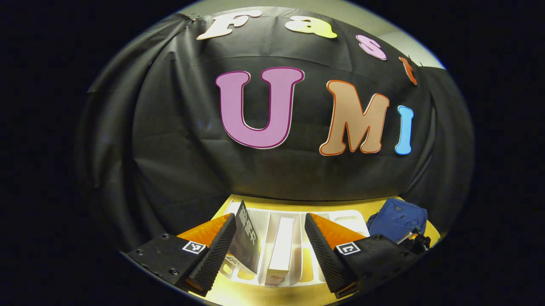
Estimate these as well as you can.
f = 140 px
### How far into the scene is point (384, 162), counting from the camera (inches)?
19.0 inches, roughly.

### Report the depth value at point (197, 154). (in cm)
I'd say 52.5 centimetres.

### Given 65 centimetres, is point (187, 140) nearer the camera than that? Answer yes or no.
yes

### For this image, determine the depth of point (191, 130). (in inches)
About 18.7 inches.

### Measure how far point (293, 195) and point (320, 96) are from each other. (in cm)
49.3 centimetres

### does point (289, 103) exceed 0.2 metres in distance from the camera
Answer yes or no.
yes

